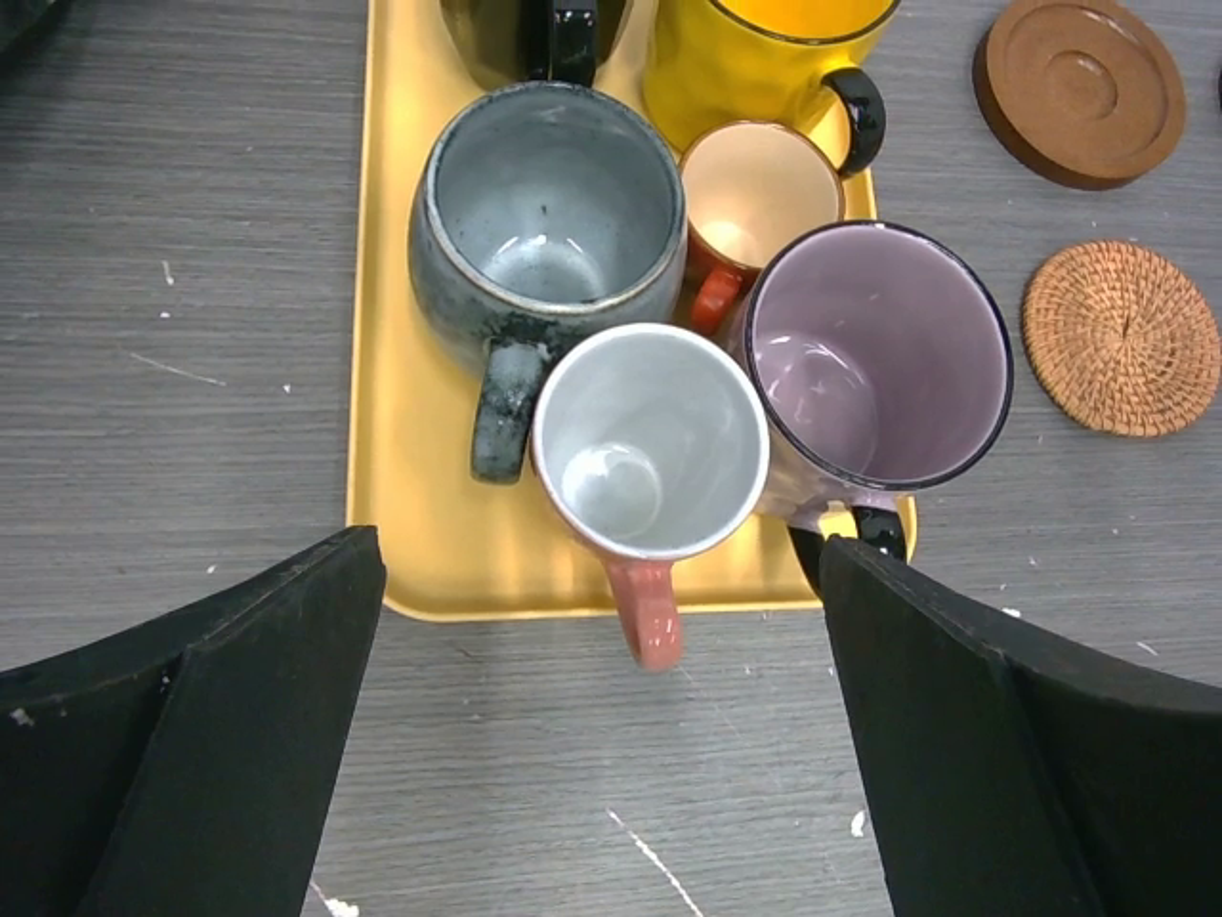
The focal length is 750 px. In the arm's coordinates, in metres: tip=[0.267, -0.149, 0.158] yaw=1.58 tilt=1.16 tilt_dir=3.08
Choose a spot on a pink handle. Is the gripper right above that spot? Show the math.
Pink handle: pixel (642, 587)
Going straight down, the gripper lands at: (539, 603)
Offset right in the image ≈ 0.024 m
Offset up in the image ≈ 0.000 m
Image right, in the arm's axes = (cos(yaw), sin(yaw)) = (cos(1.58), sin(1.58)) = (-0.009, 1.000)
Image up, in the arm's axes = (-sin(yaw), cos(yaw)) = (-1.000, -0.009)
Move = offset right × image right + offset up × image up = 0.024 × (-0.009, 1.000) + 0.000 × (-1.000, -0.009) = (0.000, 0.024) m
Target = tip + move = (0.267, -0.149) + (0.000, 0.024) = (0.267, -0.125) m
Length of the move = √(0.000² + 0.024²) = 0.024 m
Lined up (within 0.02 m)? 0.024 ≥ 0.02, so no
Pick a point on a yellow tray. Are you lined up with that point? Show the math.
Yellow tray: pixel (478, 553)
Going straight down, the gripper lands at: (539, 603)
Offset right in the image ≈ -0.024 m
Offset up in the image ≈ 0.019 m
Image right, in the arm's axes = (cos(yaw), sin(yaw)) = (cos(1.58), sin(1.58)) = (-0.009, 1.000)
Image up, in the arm's axes = (-sin(yaw), cos(yaw)) = (-1.000, -0.009)
Move = offset right × image right + offset up × image up = -0.024 × (-0.009, 1.000) + 0.019 × (-1.000, -0.009) = (-0.019, -0.024) m
Target = tip + move = (0.267, -0.149) + (-0.019, -0.024) = (0.248, -0.173) m
Length of the move = √((-0.019)² + (-0.024)²) = 0.031 m
Lined up (within 0.02 m)? 0.031 ≥ 0.02, so no
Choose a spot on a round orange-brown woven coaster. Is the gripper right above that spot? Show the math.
Round orange-brown woven coaster: pixel (1117, 329)
Going straight down, the gripper lands at: (539, 603)
Offset right in the image ≈ 0.263 m
Offset up in the image ≈ 0.131 m
Image right, in the arm's axes = (cos(yaw), sin(yaw)) = (cos(1.58), sin(1.58)) = (-0.009, 1.000)
Image up, in the arm's axes = (-sin(yaw), cos(yaw)) = (-1.000, -0.009)
Move = offset right × image right + offset up × image up = 0.263 × (-0.009, 1.000) + 0.131 × (-1.000, -0.009) = (-0.133, 0.262) m
Target = tip + move = (0.267, -0.149) + (-0.133, 0.262) = (0.134, 0.113) m
Length of the move = √((-0.133)² + 0.262²) = 0.294 m
Lined up (within 0.02 m)? 0.294 ≥ 0.02, so no
